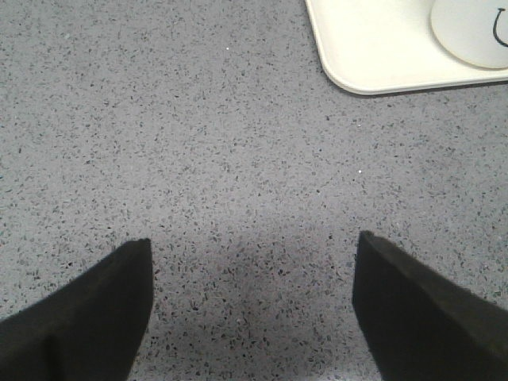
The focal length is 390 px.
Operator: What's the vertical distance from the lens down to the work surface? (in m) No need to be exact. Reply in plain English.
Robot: It's 0.25 m up.
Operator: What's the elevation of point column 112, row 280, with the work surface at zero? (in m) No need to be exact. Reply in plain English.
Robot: It's 0.16 m up.
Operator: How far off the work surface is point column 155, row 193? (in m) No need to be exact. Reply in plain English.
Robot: It's 0.00 m up.
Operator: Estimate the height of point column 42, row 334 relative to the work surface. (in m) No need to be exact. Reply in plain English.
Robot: Its height is 0.17 m.
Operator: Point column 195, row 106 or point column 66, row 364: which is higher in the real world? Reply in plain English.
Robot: It's point column 66, row 364.
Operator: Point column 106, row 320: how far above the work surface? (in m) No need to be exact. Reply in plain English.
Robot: Its height is 0.16 m.
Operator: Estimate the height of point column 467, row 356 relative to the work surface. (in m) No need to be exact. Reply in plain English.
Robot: It's 0.17 m up.
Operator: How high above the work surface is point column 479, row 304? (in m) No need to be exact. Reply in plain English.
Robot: Its height is 0.17 m.
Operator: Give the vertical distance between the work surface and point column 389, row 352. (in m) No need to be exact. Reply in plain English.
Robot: Its height is 0.15 m.
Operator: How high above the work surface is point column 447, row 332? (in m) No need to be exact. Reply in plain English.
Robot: It's 0.17 m up.
